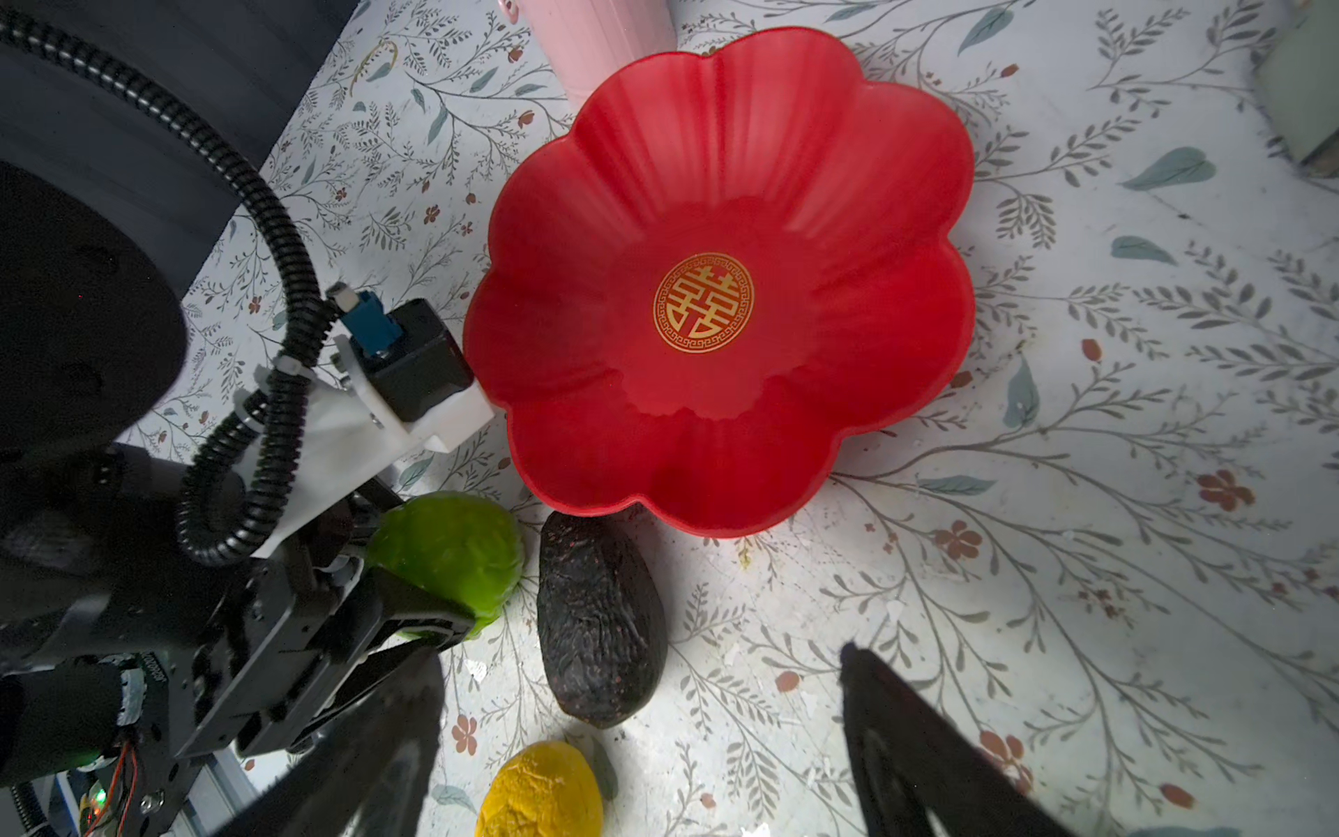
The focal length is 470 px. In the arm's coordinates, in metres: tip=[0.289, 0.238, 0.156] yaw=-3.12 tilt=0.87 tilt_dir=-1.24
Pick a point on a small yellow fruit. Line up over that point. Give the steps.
Small yellow fruit: at (541, 800)
Where the gripper would land: (746, 625)
Gap right in the picture ≈ -0.083 m
Gap up in the picture ≈ -0.061 m
Picture right, in the arm's axes = (cos(yaw), sin(yaw)) = (cos(-3.12), sin(-3.12)) = (-1.000, -0.022)
Picture up, in the arm's axes = (-sin(yaw), cos(yaw)) = (0.022, -1.000)
Move = gap right × picture right + gap up × picture up = -0.083 × (-1.000, -0.022) + (-0.061) × (0.022, -1.000) = (0.082, 0.063) m
New position = tip + move = (0.289, 0.238) + (0.082, 0.063) = (0.371, 0.301) m
Distance to move = √(0.082² + 0.063²) = 0.103 m
Lined up before the move (within 0.02 m)? 0.103 ≥ 0.02, so no
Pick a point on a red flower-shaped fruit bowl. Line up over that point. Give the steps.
Red flower-shaped fruit bowl: at (722, 309)
Where the gripper would land: (746, 625)
Gap right in the picture ≈ 0.000 m
Gap up in the picture ≈ 0.156 m
Picture right, in the arm's axes = (cos(yaw), sin(yaw)) = (cos(-3.12), sin(-3.12)) = (-1.000, -0.022)
Picture up, in the arm's axes = (-sin(yaw), cos(yaw)) = (0.022, -1.000)
Move = gap right × picture right + gap up × picture up = 0.000 × (-1.000, -0.022) + 0.156 × (0.022, -1.000) = (0.003, -0.156) m
New position = tip + move = (0.289, 0.238) + (0.003, -0.156) = (0.292, 0.082) m
Distance to move = √(0.003² + (-0.156)²) = 0.156 m
Lined up before the move (within 0.02 m)? 0.156 ≥ 0.02, so no
